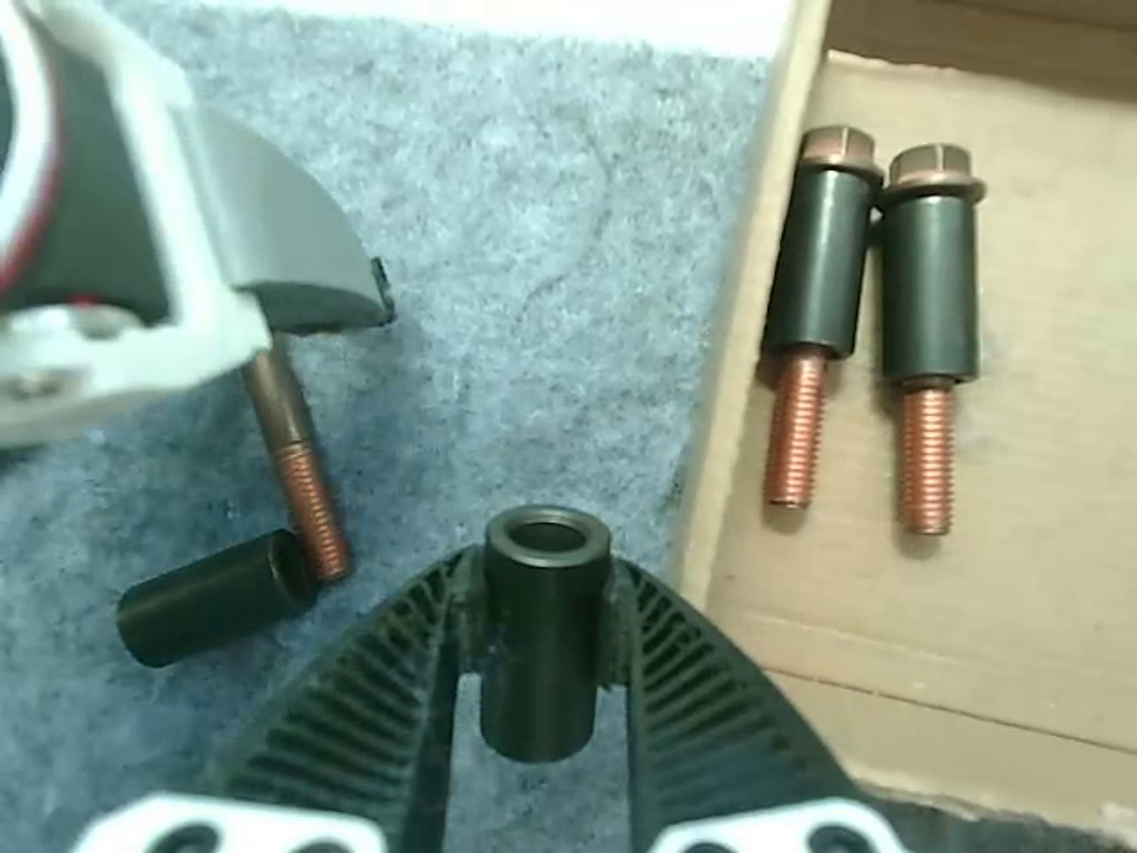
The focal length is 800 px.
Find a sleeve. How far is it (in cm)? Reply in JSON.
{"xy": [542, 629], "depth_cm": 11.6}
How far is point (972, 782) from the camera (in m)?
0.159
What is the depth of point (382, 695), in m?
0.092
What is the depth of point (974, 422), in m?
0.166
